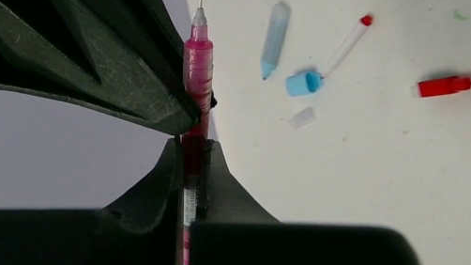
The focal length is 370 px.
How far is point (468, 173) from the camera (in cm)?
26.5
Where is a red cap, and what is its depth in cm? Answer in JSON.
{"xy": [443, 86], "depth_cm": 25.9}
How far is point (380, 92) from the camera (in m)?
0.324
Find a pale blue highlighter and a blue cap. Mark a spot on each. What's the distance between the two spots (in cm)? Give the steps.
Pale blue highlighter: at (281, 14), depth ≈ 42.4 cm
Blue cap: at (305, 83), depth ≈ 39.3 cm
Difference across the image ≈ 8.3 cm
Depth difference = 42.4 - 39.3 = 3.1 cm
Distance = √(difference across the image² + depth difference²) = √(8.3² + 3.1²) = 8.9 cm
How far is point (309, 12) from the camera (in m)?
0.389
